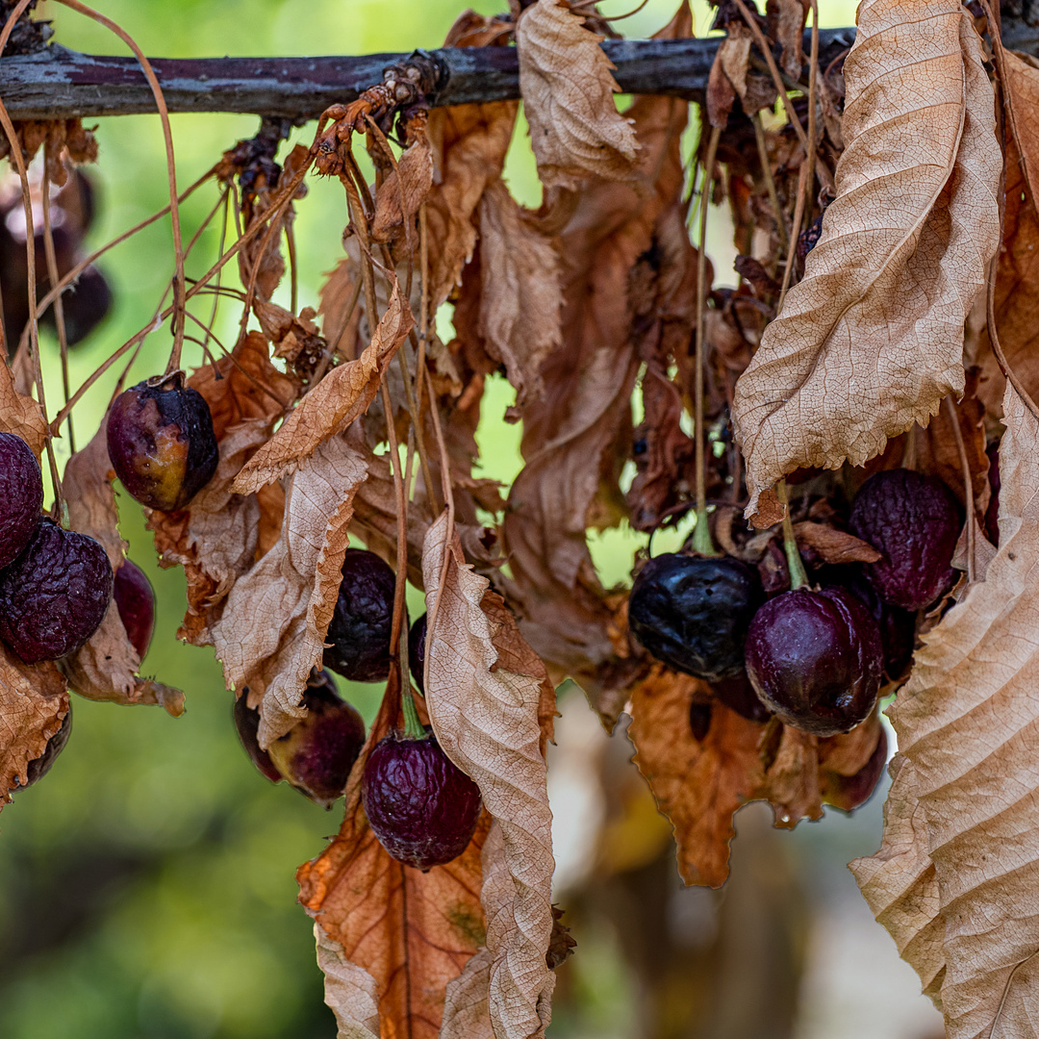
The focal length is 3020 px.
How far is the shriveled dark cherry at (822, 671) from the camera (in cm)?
41.2
